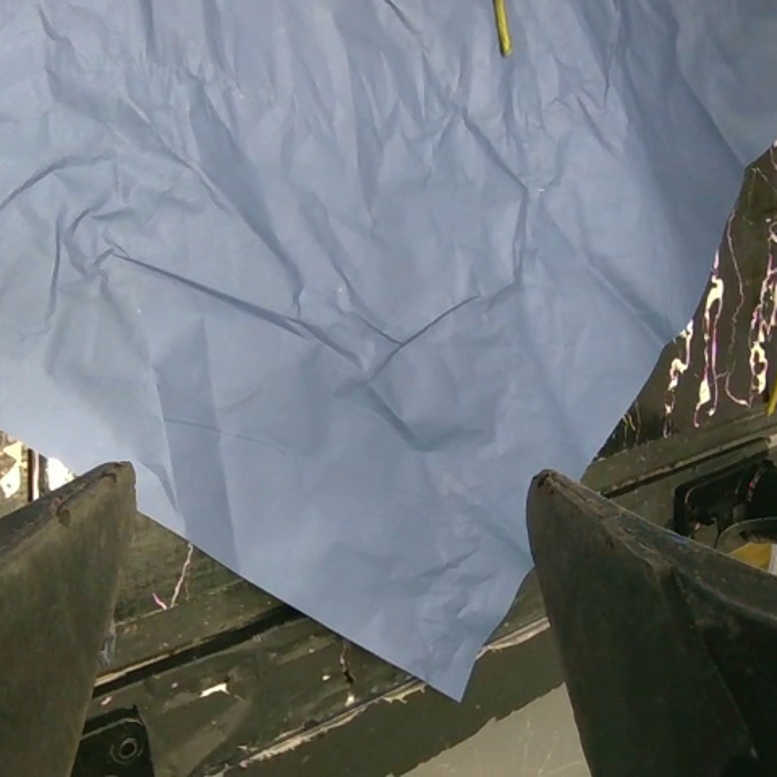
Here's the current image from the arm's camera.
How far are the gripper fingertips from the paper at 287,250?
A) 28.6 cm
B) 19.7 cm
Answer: B) 19.7 cm
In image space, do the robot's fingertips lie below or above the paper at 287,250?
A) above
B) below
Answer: B) below
